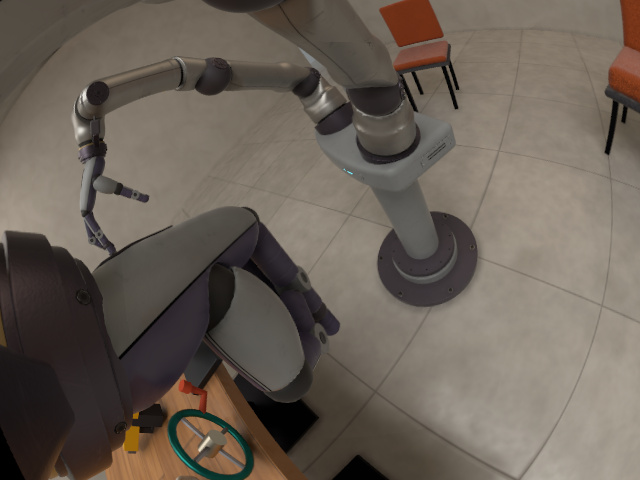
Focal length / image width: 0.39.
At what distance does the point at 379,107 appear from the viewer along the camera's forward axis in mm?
412

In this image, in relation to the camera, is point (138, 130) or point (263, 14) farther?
point (138, 130)

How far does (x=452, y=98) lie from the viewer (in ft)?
5.420

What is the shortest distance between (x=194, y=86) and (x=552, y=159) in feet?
5.923

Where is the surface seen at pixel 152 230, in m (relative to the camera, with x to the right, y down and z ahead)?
(-3.102, -0.176, 3.972)

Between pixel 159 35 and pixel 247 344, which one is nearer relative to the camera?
pixel 247 344

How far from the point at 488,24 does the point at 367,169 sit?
427.2 cm

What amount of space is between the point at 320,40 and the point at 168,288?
0.262 meters

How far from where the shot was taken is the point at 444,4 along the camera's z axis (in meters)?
2.363

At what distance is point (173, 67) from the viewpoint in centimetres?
36.3

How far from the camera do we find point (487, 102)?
156.5cm

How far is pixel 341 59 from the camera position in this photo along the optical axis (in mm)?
250

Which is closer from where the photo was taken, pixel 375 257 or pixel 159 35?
pixel 375 257

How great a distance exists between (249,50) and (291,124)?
8.011 feet

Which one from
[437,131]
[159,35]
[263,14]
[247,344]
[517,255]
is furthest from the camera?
[159,35]

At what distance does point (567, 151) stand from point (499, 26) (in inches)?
121.78

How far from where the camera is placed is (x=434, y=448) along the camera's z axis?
70.6 cm

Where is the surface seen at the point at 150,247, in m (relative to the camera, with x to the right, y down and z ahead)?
(-0.050, 0.002, 0.063)

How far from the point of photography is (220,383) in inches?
18.92

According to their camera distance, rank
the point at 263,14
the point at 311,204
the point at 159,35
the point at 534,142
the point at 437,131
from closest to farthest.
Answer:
the point at 263,14
the point at 437,131
the point at 534,142
the point at 311,204
the point at 159,35

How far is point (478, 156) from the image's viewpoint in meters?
1.369

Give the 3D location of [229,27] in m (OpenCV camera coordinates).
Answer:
(-1.792, -4.208, 3.527)

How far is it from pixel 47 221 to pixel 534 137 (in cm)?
630.4
